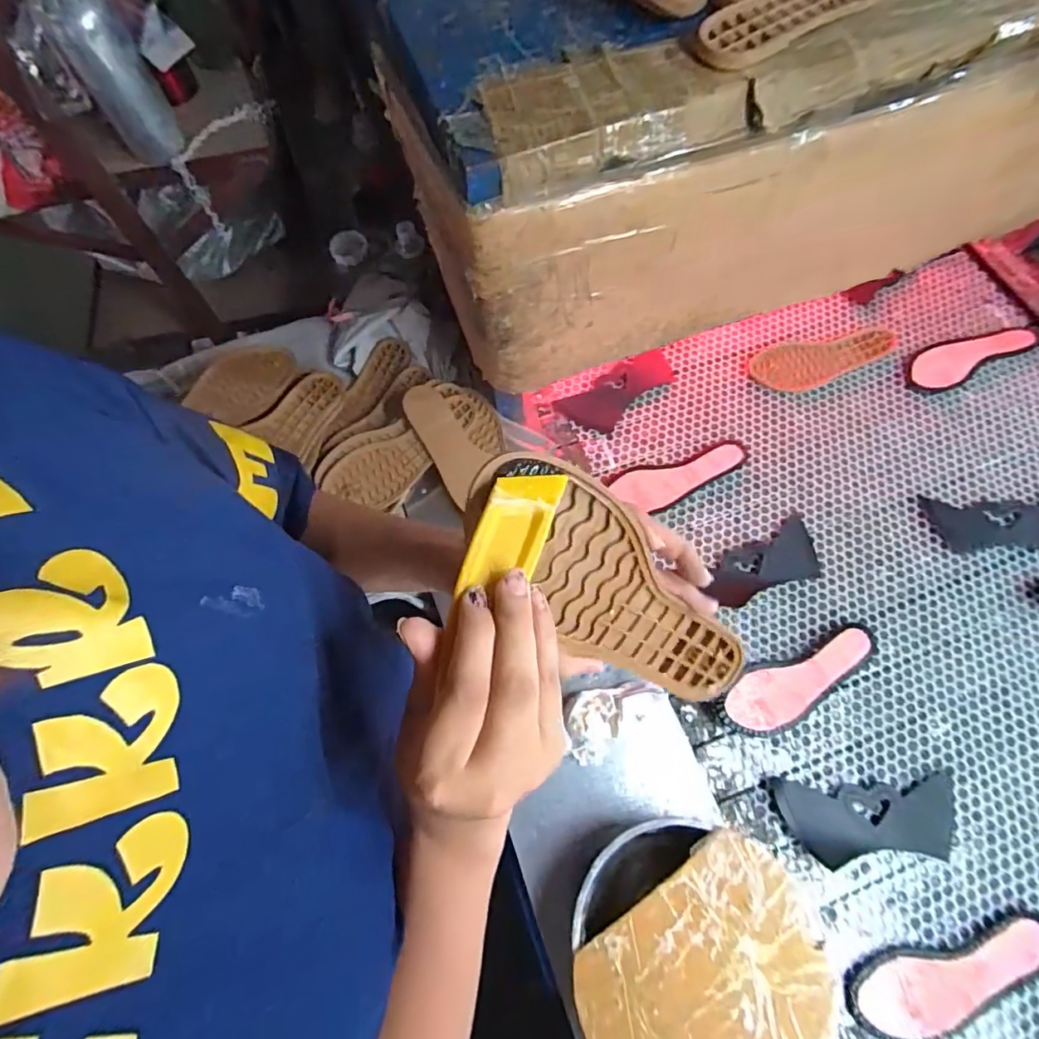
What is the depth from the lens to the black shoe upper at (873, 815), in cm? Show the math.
Edges: (772, 805), (954, 800)
True size across the line of sight ≈ 21.8 cm
Size in the image = √((954 − 772)² + (805 − 800)²) = 182 px
Focal length ≈ 510 px
Distance from the camera = focal length × true size ÷ size in the image = 510 × 21.8 ÷ 182 = 61.1 cm
